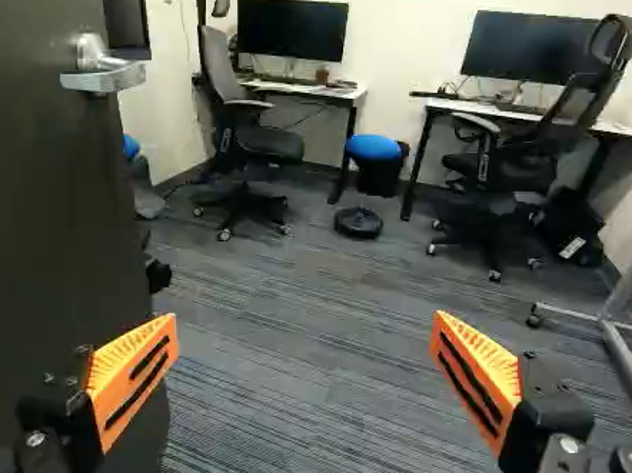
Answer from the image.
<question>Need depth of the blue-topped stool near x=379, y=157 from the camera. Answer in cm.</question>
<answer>About 187.8 cm from the camera.</answer>
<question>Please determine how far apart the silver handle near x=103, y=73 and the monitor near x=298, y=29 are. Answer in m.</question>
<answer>About 2.374 m.</answer>
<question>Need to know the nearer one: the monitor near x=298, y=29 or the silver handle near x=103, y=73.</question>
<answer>the silver handle</answer>
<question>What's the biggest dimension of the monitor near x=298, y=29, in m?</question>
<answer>Looks like 0.794 m.</answer>
